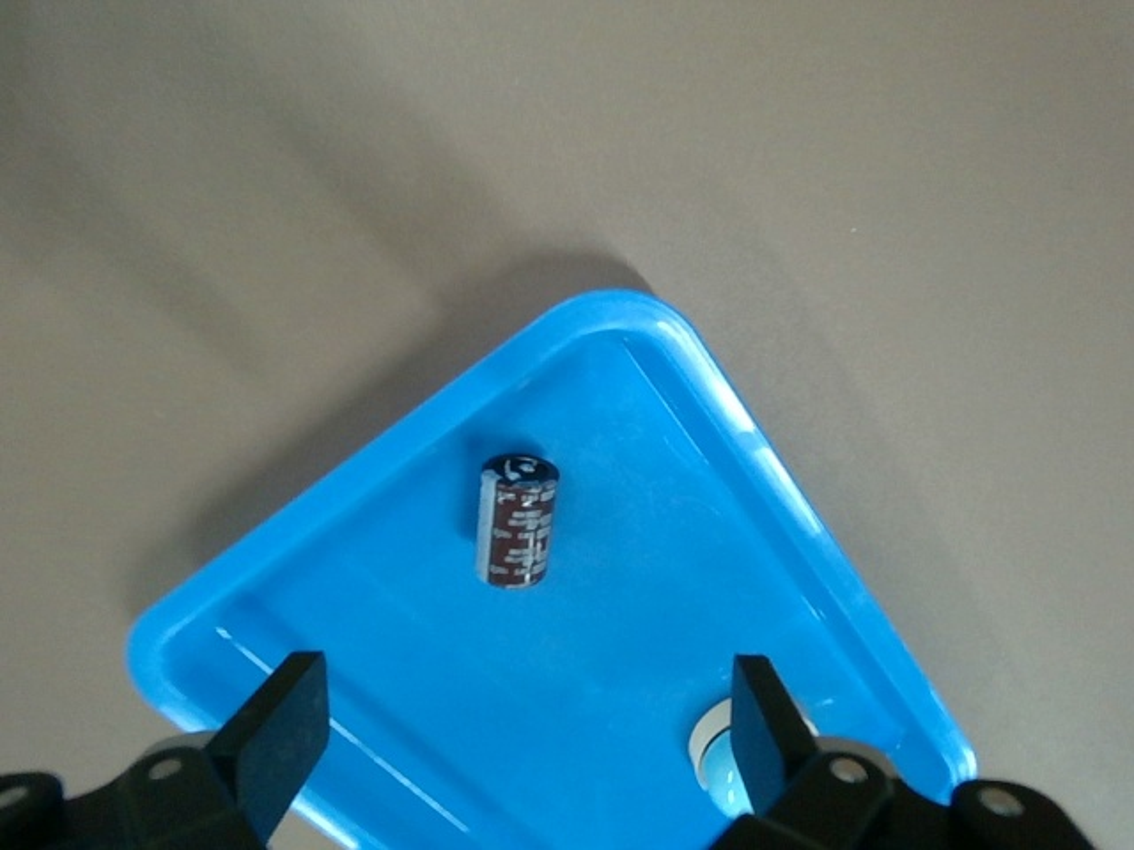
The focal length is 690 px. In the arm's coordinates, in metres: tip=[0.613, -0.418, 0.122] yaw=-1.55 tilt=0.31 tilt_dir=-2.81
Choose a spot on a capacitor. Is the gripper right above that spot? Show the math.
Capacitor: at (518, 482)
Going straight down, the gripper lands at: (518, 505)
Error right in the picture: about 0.000 m
Error up in the picture: about 0.008 m
Picture right, in the arm's axes = (cos(yaw), sin(yaw)) = (cos(-1.55), sin(-1.55)) = (0.021, -1.000)
Picture up, in the arm's axes = (-sin(yaw), cos(yaw)) = (1.000, 0.021)
Move = error right * picture right + error up * picture up = 0.000 * (0.021, -1.000) + 0.008 * (1.000, 0.021) = (0.008, 0.000) m
Goal = tip + move = (0.613, -0.418) + (0.008, 0.000) = (0.621, -0.418) m
Length of the move = sqrt(0.008^2 + 0.000^2) = 0.008 m
Lined up (within 0.02 m)? 0.008 < 0.02, so yes
